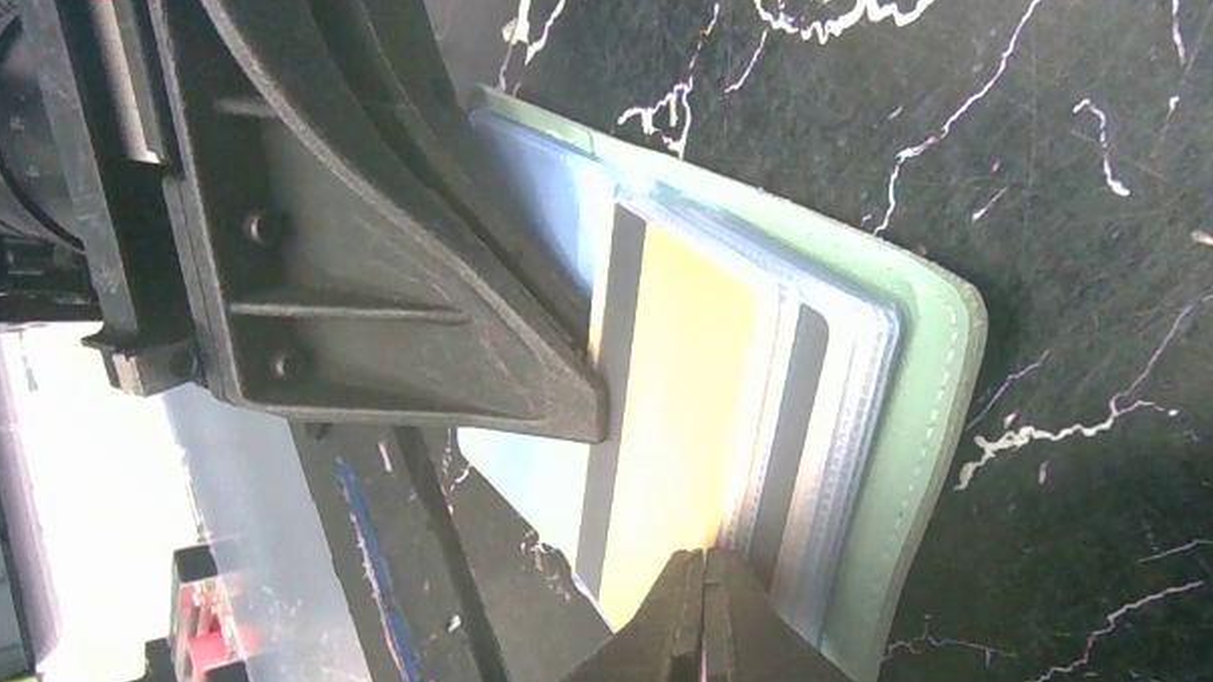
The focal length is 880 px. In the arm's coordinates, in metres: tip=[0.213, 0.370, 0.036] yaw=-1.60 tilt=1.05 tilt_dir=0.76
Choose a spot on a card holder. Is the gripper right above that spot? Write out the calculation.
Card holder: at (930, 407)
Going straight down, the gripper lands at: (776, 529)
Offset right in the picture ≈ 0.039 m
Offset up in the picture ≈ 0.029 m
Picture right, in the arm's axes = (cos(yaw), sin(yaw)) = (cos(-1.60), sin(-1.60)) = (-0.029, -1.000)
Picture up, in the arm's axes = (-sin(yaw), cos(yaw)) = (1.000, -0.029)
Move = offset right * picture right + offset up * picture up = 0.039 * (-0.029, -1.000) + 0.029 * (1.000, -0.029) = (0.028, -0.040) m
Target = tip + move = (0.213, 0.370) + (0.028, -0.040) = (0.241, 0.330) m
Distance to move = sqrt(0.028^2 + (-0.040)^2) = 0.049 m
Lined up (within 0.02 m)? 0.049 >= 0.02, so no
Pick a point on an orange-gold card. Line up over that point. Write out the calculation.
Orange-gold card: at (688, 407)
Going straight down, the gripper lands at: (776, 529)
Offset right in the picture ≈ -0.006 m
Offset up in the picture ≈ 0.024 m
Picture right, in the arm's axes = (cos(yaw), sin(yaw)) = (cos(-1.60), sin(-1.60)) = (-0.029, -1.000)
Picture up, in the arm's axes = (-sin(yaw), cos(yaw)) = (1.000, -0.029)
Move = offset right * picture right + offset up * picture up = -0.006 * (-0.029, -1.000) + 0.024 * (1.000, -0.029) = (0.024, 0.005) m
Target = tip + move = (0.213, 0.370) + (0.024, 0.005) = (0.237, 0.375) m
Distance to move = sqrt(0.024^2 + 0.005^2) = 0.025 m
Lined up to begin with (within 0.02 m)? 0.025 >= 0.02, so no
